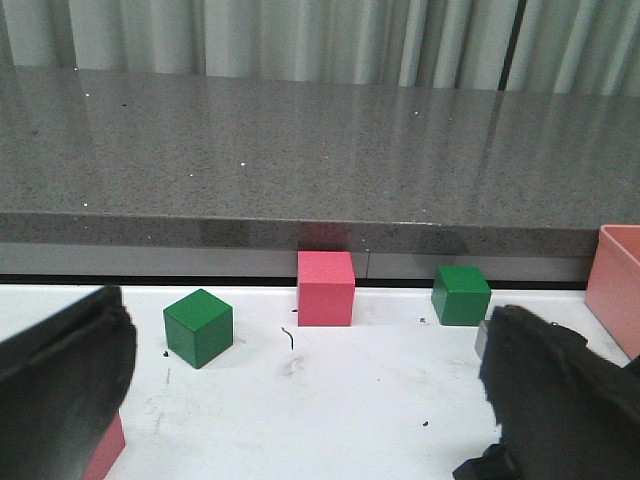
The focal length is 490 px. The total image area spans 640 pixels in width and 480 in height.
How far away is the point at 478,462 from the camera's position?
0.284 m

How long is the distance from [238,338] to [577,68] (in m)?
1.037

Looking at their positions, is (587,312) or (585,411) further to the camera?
(587,312)

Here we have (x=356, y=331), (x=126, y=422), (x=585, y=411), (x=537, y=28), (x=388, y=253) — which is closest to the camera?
(x=585, y=411)

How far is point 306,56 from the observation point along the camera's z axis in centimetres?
107.8

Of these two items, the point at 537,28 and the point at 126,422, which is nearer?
the point at 126,422

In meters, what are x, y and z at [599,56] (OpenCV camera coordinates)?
(0.642, -0.372, 1.139)

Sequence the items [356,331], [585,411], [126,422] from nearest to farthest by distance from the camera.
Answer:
[585,411] → [126,422] → [356,331]

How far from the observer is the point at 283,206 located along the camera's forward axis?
576mm

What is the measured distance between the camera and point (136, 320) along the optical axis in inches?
20.83

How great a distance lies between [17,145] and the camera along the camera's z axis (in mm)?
681

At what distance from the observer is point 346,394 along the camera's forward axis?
459mm

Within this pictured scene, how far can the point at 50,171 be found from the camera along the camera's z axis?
0.616 metres

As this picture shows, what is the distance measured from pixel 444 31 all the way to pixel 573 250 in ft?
2.188

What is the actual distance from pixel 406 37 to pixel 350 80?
15.1cm

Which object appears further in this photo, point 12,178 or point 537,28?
point 537,28

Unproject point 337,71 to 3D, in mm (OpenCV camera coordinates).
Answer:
(38, -337, 1131)

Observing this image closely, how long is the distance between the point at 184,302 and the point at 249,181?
0.652 ft

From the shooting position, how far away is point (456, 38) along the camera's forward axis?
1.089m

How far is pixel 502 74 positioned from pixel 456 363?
33.59 inches

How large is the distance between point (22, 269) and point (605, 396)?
2.075 feet

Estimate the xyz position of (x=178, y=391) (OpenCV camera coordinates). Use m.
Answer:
(-0.130, 0.159, 0.451)

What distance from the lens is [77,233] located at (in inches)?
21.45
